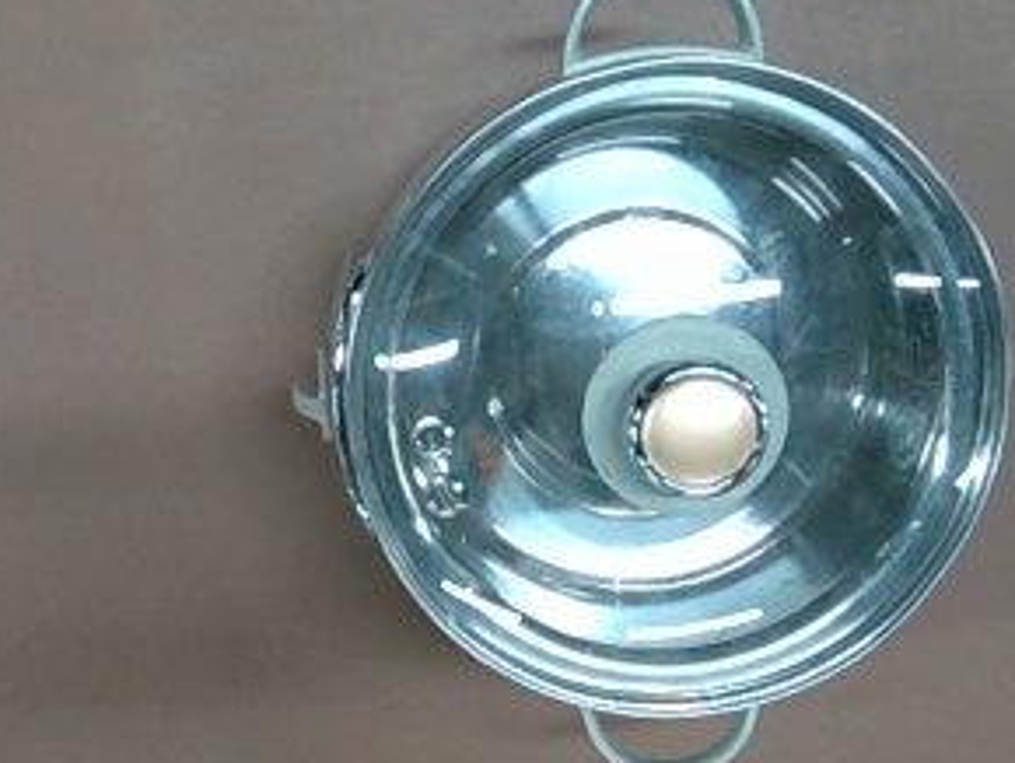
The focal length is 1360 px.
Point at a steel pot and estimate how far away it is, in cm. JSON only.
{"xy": [663, 390], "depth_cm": 44.6}
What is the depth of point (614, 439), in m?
0.47
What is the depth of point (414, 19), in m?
0.59
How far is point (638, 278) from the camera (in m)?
0.58
